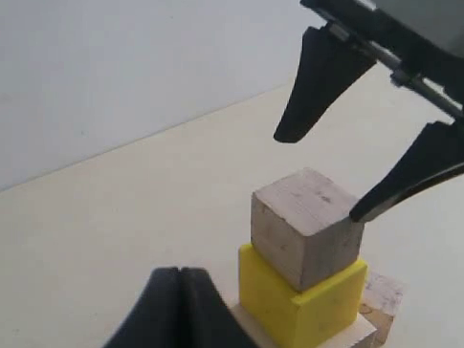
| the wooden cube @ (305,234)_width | 2.8 inches |
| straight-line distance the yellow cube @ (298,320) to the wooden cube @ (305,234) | 2.6 inches |
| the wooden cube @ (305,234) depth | 10.6 inches |
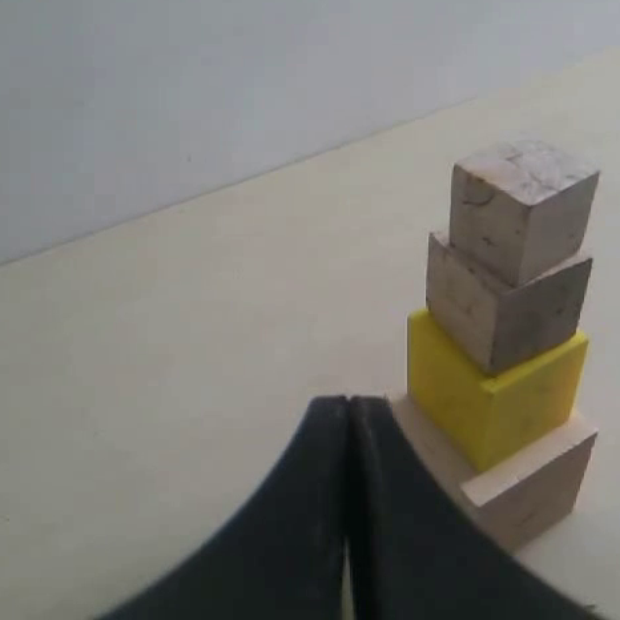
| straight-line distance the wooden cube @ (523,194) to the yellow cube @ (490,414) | 4.2 inches |
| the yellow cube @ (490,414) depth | 11.6 inches |
